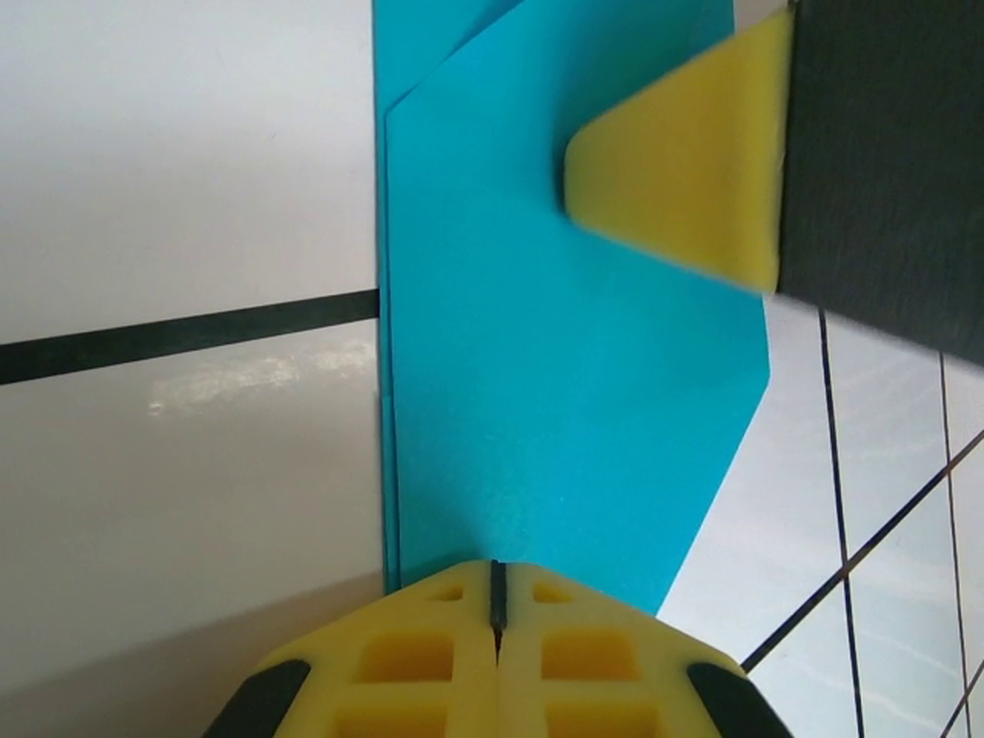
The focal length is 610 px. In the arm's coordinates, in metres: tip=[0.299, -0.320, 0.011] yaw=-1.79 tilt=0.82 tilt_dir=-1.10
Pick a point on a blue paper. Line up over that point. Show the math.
Blue paper: at (575, 383)
Going straight down, the gripper lands at: (480, 586)
Error right in the image ≈ 0.020 m
Error up in the image ≈ 0.032 m
Image right, in the arm's axes = (cos(yaw), sin(yaw)) = (cos(-1.79), sin(-1.79)) = (-0.217, -0.976)
Image up, in the arm's axes = (-sin(yaw), cos(yaw)) = (0.976, -0.217)
Move = error right × image right + error up × image up = 0.020 × (-0.217, -0.976) + 0.032 × (0.976, -0.217) = (0.027, -0.026) m
New position = tip + move = (0.299, -0.320) + (0.027, -0.026) = (0.326, -0.346) m
Length of the move = √(0.027² + (-0.026)²) = 0.037 m
Lined up before moving (within 0.02 m)? 0.037 ≥ 0.02, so no
